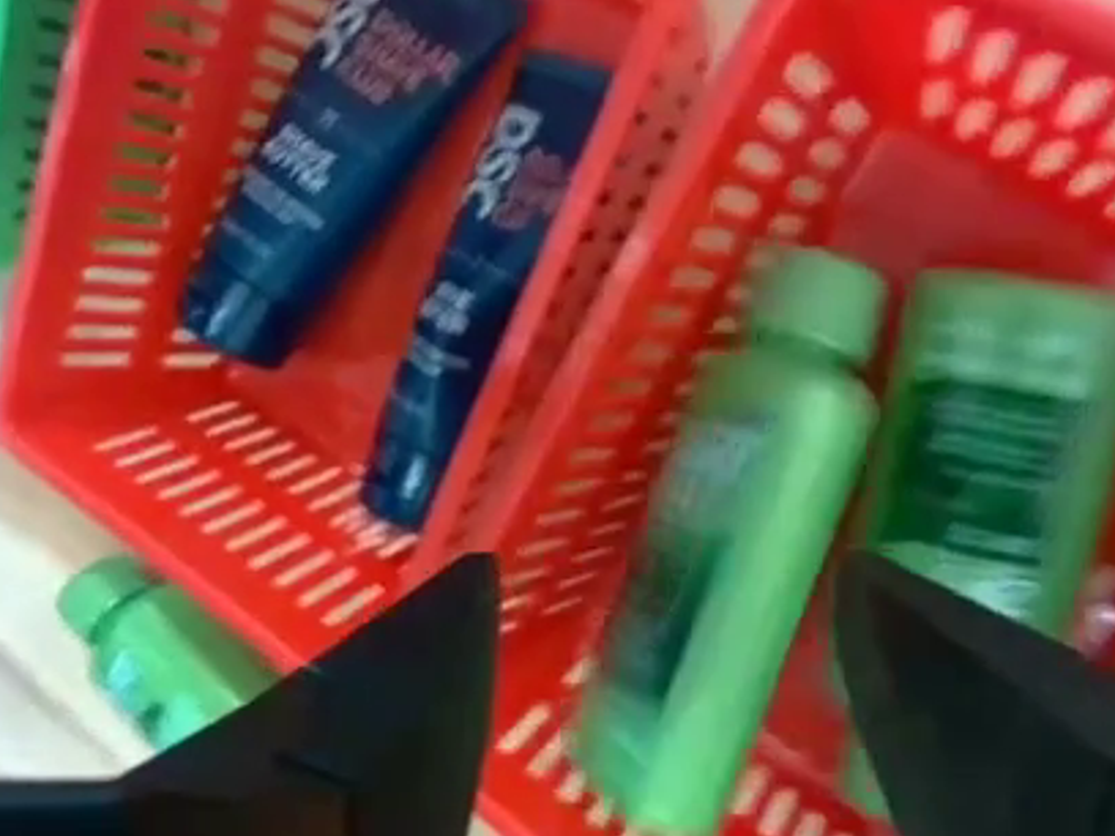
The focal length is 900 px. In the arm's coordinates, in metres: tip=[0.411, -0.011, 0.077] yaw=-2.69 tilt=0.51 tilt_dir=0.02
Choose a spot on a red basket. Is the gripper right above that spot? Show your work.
Red basket: at (952, 121)
Where the gripper would land: (776, 531)
Gap right in the image ≈ 0.021 m
Gap up in the image ≈ 0.068 m
Image right, in the arm's axes = (cos(yaw), sin(yaw)) = (cos(-2.69), sin(-2.69)) = (-0.900, -0.436)
Image up, in the arm's axes = (-sin(yaw), cos(yaw)) = (0.436, -0.900)
Move = gap right × image right + gap up × image up = 0.021 × (-0.900, -0.436) + 0.068 × (0.436, -0.900) = (0.011, -0.070) m
Goal = tip + move = (0.411, -0.011) + (0.011, -0.070) = (0.422, -0.081) m
Length of the move = √(0.011² + (-0.070)²) = 0.071 m
Lined up (within 0.02 m)? 0.071 ≥ 0.02, so no
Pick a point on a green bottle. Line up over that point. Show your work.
Green bottle: at (752, 493)
Where the gripper would land: (776, 531)
Gap right in the image ≈ -0.004 m
Gap up in the image ≈ 0.005 m
Image right, in the arm's axes = (cos(yaw), sin(yaw)) = (cos(-2.69), sin(-2.69)) = (-0.900, -0.436)
Image up, in the arm's axes = (-sin(yaw), cos(yaw)) = (0.436, -0.900)
Move = gap right × image right + gap up × image up = -0.004 × (-0.900, -0.436) + 0.005 × (0.436, -0.900) = (0.006, -0.003) m
Goal = tip + move = (0.411, -0.011) + (0.006, -0.003) = (0.417, -0.014) m
Length of the move = √(0.006² + (-0.003)²) = 0.007 m
Already lined up (within 0.02 m)? 0.007 < 0.02, so yes
